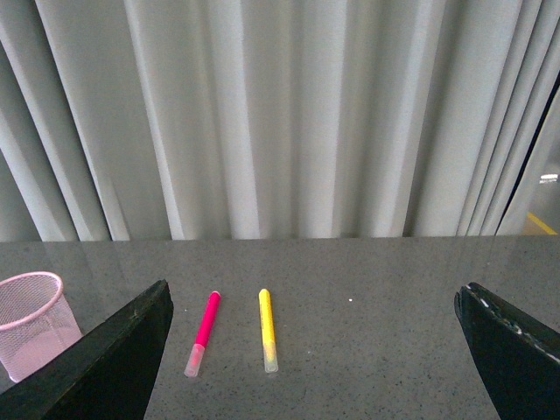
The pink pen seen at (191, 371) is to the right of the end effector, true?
No
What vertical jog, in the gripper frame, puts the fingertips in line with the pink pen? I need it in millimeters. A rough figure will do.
Down: 293 millimetres
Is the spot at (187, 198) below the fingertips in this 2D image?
No
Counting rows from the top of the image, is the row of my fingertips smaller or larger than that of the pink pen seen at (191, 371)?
Smaller
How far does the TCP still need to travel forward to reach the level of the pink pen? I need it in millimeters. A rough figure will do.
Around 183 millimetres
